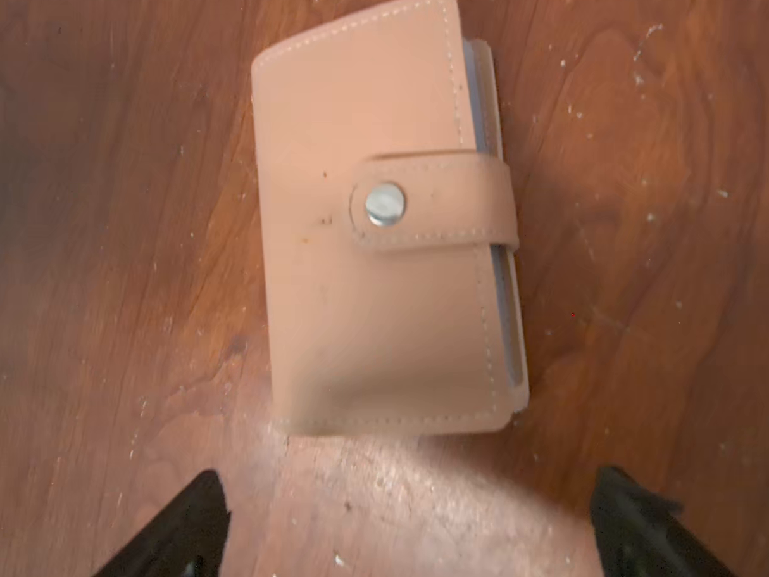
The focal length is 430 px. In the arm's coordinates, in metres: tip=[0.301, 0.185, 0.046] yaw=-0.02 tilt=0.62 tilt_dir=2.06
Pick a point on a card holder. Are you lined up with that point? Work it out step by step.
Card holder: pixel (388, 215)
Where the gripper would land if lowered vertically: (452, 441)
Offset right in the image ≈ -0.007 m
Offset up in the image ≈ 0.060 m
Image right, in the arm's axes = (cos(yaw), sin(yaw)) = (cos(-0.02), sin(-0.02)) = (1.000, -0.020)
Image up, in the arm's axes = (-sin(yaw), cos(yaw)) = (0.020, 1.000)
Move = offset right · image right + offset up · image up = -0.007 · (1.000, -0.020) + 0.060 · (0.020, 1.000) = (-0.006, 0.060) m
Target = tip + move = (0.301, 0.185) + (-0.006, 0.060) = (0.295, 0.245) m
Length of the move = √((-0.006)² + 0.060²) = 0.060 m
Lined up (within 0.02 m)? 0.060 ≥ 0.02, so no
